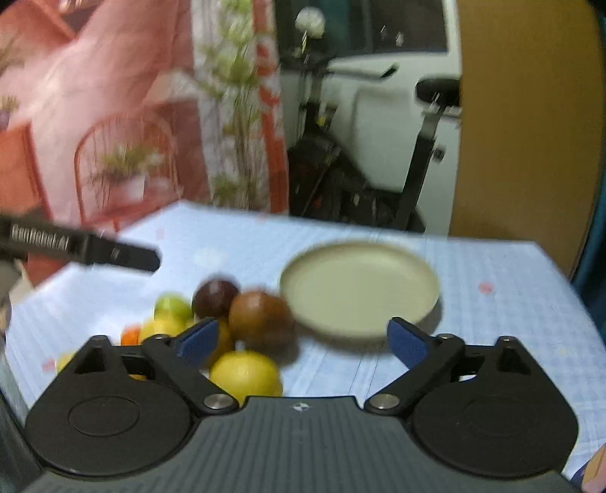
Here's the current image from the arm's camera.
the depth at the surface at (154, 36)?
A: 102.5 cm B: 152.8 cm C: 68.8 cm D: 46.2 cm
C

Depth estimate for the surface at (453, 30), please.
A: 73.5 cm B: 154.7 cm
A

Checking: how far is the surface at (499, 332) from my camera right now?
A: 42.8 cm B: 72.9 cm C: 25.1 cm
C

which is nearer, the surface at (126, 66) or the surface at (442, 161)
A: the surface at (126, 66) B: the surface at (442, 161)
A

